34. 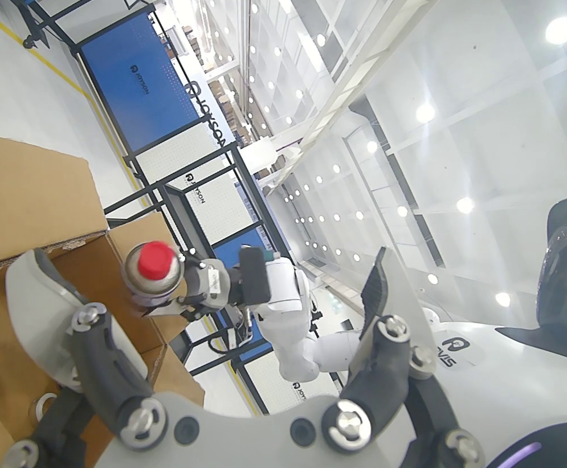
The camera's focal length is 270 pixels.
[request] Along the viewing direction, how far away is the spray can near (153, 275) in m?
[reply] Close to 0.26 meters.
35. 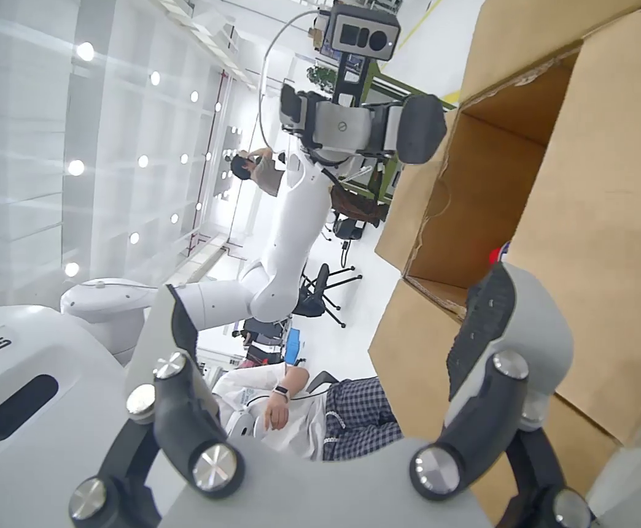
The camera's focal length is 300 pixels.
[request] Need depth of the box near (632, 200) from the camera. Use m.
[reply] Looks like 0.14 meters.
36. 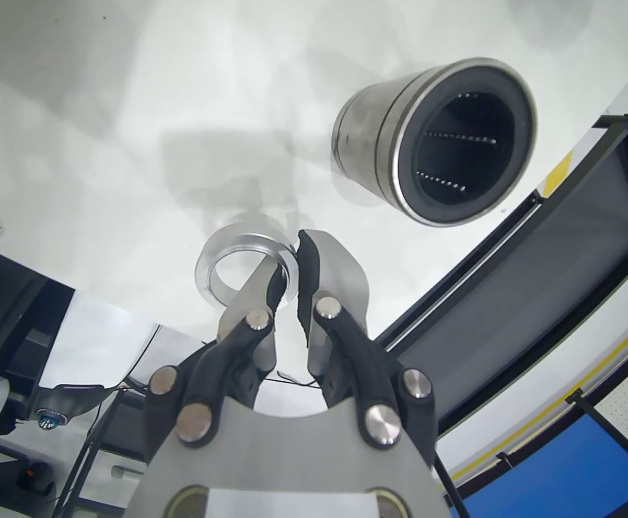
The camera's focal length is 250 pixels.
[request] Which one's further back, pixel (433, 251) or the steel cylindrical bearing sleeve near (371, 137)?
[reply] Looks like pixel (433, 251).
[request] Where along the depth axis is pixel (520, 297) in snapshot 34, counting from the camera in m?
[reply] The camera is 5.54 meters from pixel (520, 297) in snapshot 34.
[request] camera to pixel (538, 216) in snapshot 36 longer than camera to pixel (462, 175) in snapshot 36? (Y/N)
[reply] Y
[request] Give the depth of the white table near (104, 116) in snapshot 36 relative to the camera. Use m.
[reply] About 0.11 meters from the camera.
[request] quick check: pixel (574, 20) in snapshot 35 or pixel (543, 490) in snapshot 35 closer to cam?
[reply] Pixel (543, 490) in snapshot 35, by the look of it.
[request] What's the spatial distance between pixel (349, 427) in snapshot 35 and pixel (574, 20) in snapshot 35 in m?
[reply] About 1.09 meters.
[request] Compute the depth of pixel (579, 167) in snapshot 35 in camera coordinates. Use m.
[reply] About 0.17 meters from the camera.
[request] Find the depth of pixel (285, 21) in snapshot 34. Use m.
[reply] Somewhere near 5.75 meters.
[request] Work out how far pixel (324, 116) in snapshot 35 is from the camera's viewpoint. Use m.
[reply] 0.28 meters, roughly.
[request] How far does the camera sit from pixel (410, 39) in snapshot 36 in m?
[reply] About 0.12 meters from the camera.
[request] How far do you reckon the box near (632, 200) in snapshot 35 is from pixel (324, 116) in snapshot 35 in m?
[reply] Estimated: 0.24 meters.
